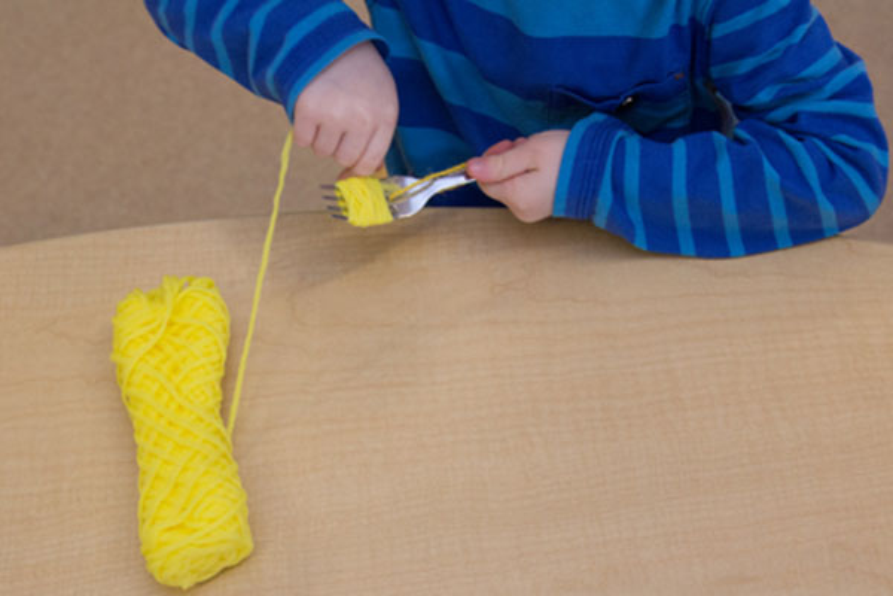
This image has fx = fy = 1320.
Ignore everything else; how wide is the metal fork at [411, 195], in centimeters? 2.7 cm
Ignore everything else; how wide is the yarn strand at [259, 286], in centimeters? 0.4 cm
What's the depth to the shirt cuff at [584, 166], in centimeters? 90.4 cm
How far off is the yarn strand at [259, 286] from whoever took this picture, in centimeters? 87.6 cm
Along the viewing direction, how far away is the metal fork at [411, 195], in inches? 35.2 in
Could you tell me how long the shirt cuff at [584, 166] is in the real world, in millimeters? 75 mm
